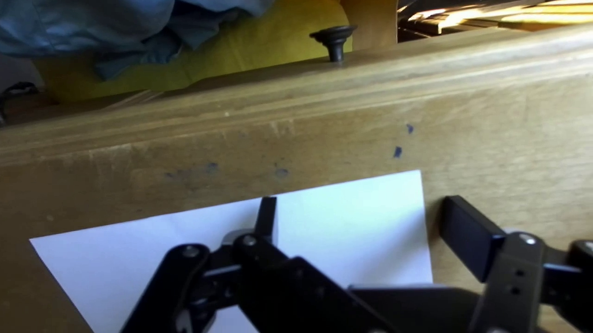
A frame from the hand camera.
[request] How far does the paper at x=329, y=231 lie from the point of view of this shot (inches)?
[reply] 7 inches
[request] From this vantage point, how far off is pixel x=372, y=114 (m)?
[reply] 0.14 meters
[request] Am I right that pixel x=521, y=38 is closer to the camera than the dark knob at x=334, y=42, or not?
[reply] Yes
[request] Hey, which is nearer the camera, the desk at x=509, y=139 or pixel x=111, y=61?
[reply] The desk at x=509, y=139
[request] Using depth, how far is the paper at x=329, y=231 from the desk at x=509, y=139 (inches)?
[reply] 4 inches
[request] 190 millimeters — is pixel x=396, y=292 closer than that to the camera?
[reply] Yes
